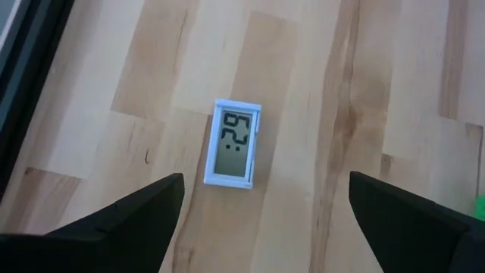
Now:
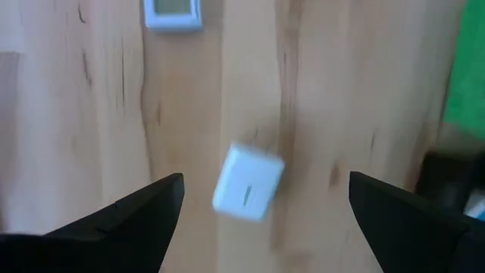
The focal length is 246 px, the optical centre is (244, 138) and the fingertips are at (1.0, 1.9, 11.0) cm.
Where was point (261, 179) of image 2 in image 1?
out of view
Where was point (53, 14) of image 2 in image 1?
[124, 152]
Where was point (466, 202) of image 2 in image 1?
out of view
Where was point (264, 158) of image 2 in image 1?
out of view
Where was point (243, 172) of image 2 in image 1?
out of view
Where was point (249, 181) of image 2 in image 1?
out of view
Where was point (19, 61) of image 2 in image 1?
[78, 185]
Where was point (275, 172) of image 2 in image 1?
out of view
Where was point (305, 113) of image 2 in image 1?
out of view
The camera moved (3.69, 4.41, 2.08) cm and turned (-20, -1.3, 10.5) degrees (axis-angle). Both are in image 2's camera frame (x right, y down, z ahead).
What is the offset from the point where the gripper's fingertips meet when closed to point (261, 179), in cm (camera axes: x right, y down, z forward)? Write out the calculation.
Same point in image 1: out of view, so can't triangulate
Depth by eye ≈ 16.1 cm
Right of the camera = (x − centre x) × depth ÷ focal length = (261 − 244) × 16.1 ÷ 246 = 1.1 cm
Down from the camera = (y − centre y) × depth ÷ focal length = (179 − 138) × 16.1 ÷ 246 = 2.7 cm
Offset = (right, down, depth) − fingertips = (1.1, 2.7, 16.1) − (1.0, 1.9, 11.0) = (0.1, 0.8, 5.1) cm
Would the fingertips close on that exact spot? no
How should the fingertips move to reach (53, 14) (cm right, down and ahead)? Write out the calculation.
Same point in image 1: (124, 152)
Lens distortion: small
Corrected for the turn = (124, 152) rotated by (20, 1.3, -10.5) degrees = (124, 87)
Parallax in y = 87 − 14 = 73 px
Pixels from centre = 87 − 138 = -51 px
Depth = (focal length × move down − pixels from centre × move ahead) ÷ parallax = (246 × 4.41 − (-51) × 2.08) ÷ 73 = (1084.86 − (-106.08)) ÷ 73 = 1190.94 ÷ 73 = 16.3 cm
Right of the camera ≈ -12.8 cm
Down from the camera ≈ -8.3 cm
Offset = (right, down, depth) − fingertips = (-12.8, -8.3, 16.3) − (1.0, 1.9, 11.0) = (-13.8, -10.2, 5.3) cm
Would the fingertips close on that exact spot? no
